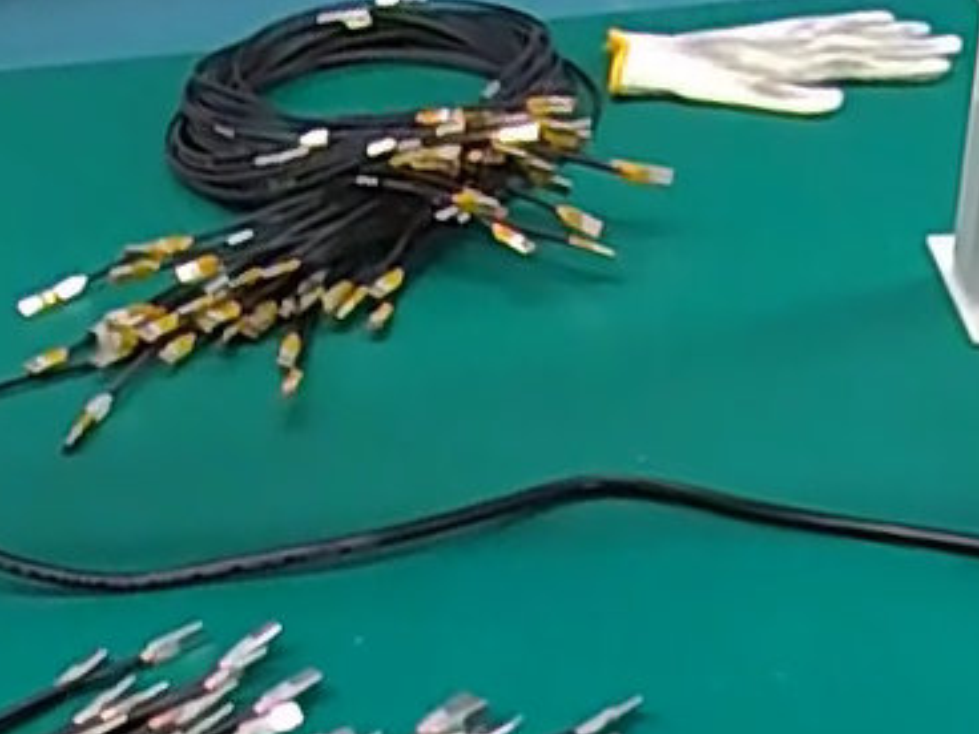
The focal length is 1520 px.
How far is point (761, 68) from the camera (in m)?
0.89
